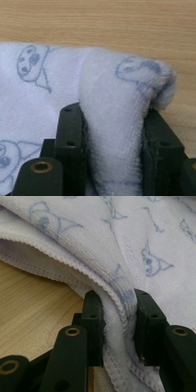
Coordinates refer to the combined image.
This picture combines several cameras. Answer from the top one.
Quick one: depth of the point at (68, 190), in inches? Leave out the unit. 2.9
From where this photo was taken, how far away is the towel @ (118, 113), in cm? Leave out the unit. 8.4
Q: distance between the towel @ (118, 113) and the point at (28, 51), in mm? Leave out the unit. 52
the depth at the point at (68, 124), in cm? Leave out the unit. 8.2
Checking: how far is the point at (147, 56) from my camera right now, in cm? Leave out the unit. 14.3
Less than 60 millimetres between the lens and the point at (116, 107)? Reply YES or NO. NO
